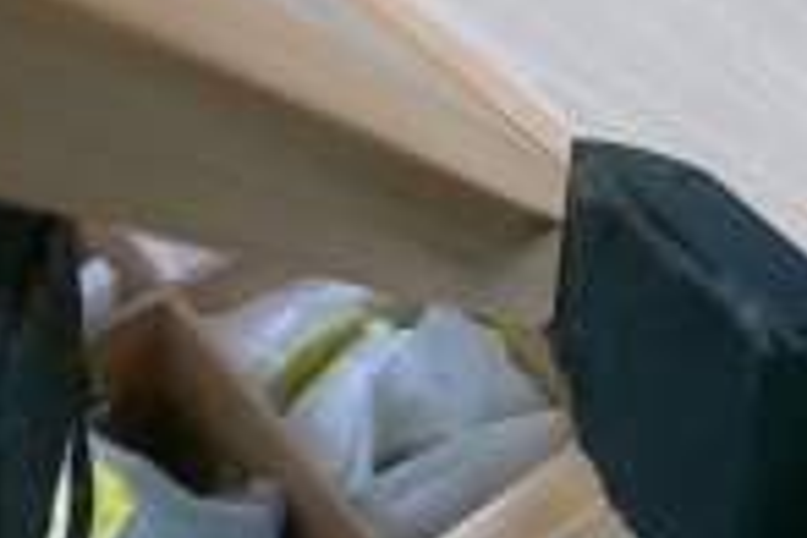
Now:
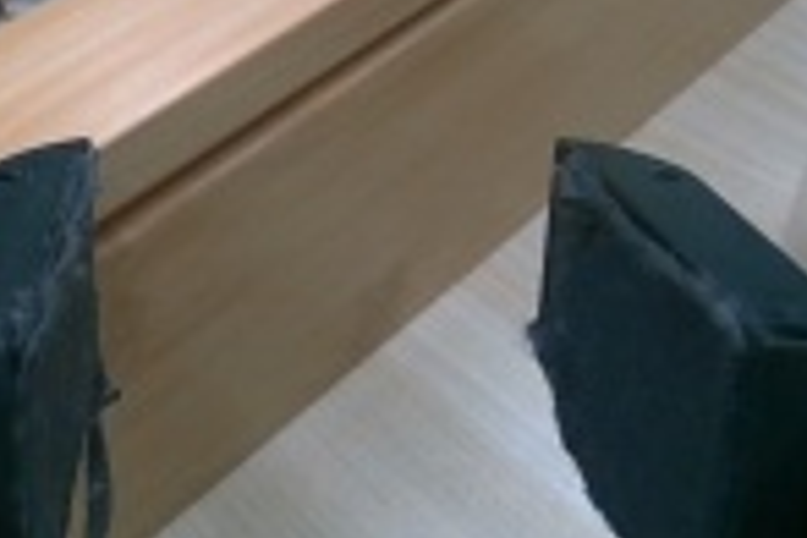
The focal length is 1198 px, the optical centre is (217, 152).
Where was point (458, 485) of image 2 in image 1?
out of view
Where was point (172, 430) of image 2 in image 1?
out of view
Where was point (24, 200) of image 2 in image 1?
on the gripper
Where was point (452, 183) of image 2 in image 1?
out of view
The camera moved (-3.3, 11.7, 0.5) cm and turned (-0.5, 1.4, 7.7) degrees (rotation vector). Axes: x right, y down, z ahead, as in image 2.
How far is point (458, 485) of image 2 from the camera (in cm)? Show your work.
Same point in image 1: out of view, so can't triangulate
Depth ≈ 19.7 cm
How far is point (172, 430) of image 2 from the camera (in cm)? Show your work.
Same point in image 1: out of view, so can't triangulate
Depth ≈ 17.6 cm
